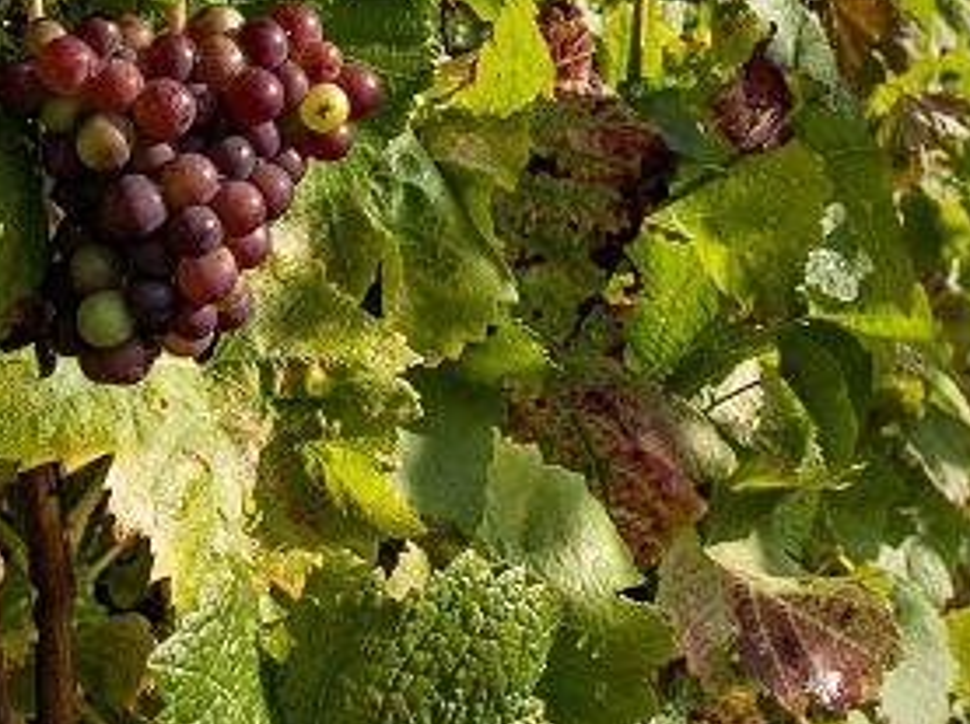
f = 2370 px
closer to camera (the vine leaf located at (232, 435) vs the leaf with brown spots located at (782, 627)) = vine leaf
